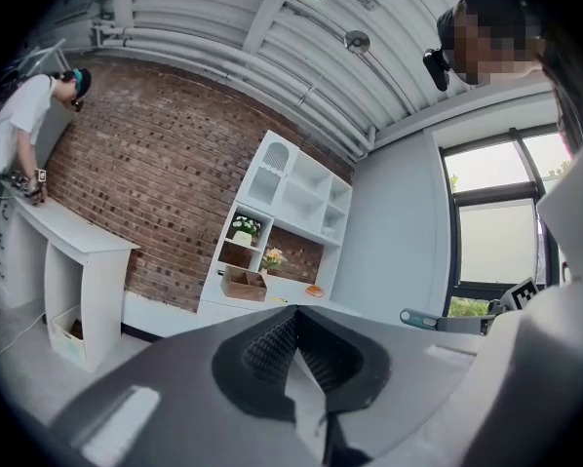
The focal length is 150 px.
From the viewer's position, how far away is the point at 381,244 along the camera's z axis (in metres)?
1.32

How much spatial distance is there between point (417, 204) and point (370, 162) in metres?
1.00

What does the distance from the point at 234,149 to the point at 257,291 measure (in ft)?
4.08

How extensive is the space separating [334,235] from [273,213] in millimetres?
702

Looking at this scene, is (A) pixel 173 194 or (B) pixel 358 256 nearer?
(A) pixel 173 194

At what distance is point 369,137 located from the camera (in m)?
1.56

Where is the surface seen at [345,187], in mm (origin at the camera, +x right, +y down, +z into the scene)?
(573, -491, 1471)

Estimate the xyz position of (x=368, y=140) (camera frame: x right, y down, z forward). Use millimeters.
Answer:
(897, -1104, 1451)

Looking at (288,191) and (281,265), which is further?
(281,265)

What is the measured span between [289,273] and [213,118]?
169.3 centimetres

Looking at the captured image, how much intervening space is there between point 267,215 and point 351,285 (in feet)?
3.75

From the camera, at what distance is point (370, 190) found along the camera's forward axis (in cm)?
164.9

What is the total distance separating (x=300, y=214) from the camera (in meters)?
1.42

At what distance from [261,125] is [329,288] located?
70.27 inches

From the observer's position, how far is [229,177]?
1.20m

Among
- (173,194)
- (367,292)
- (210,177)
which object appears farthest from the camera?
(367,292)

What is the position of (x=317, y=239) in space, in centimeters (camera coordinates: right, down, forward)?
(24.1, 5.4, 135.4)

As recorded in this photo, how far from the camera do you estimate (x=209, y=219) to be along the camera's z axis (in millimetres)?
1110

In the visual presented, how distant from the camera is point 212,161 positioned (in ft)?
3.68

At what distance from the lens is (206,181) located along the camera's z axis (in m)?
1.10

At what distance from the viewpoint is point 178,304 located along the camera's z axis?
94.5cm

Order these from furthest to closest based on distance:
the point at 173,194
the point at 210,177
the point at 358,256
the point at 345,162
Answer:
the point at 345,162, the point at 358,256, the point at 210,177, the point at 173,194

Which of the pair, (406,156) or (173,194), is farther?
(406,156)
